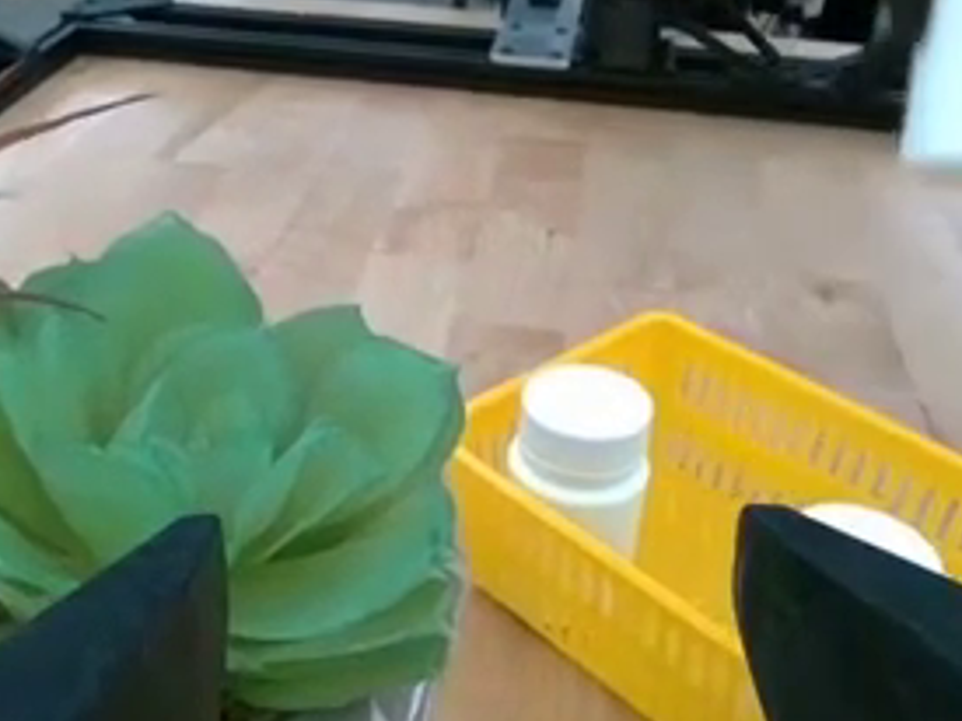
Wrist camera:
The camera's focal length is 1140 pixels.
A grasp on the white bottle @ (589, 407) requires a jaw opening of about 3.8 cm.
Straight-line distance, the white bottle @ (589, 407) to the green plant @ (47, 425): 18.6 cm.
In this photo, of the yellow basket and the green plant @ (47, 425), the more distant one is the yellow basket.
